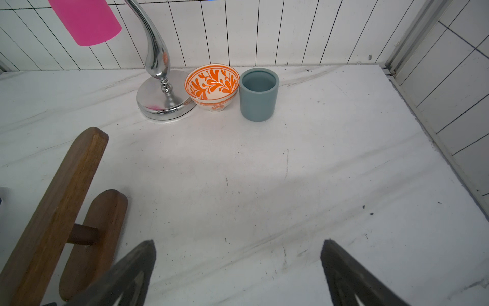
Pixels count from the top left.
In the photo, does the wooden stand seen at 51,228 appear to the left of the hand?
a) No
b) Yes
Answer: b
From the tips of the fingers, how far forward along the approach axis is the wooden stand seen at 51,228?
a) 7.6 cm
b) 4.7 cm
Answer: b
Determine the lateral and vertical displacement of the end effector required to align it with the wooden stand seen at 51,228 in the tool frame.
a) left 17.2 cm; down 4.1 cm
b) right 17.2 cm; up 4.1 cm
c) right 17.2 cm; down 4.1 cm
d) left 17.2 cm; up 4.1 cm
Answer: a
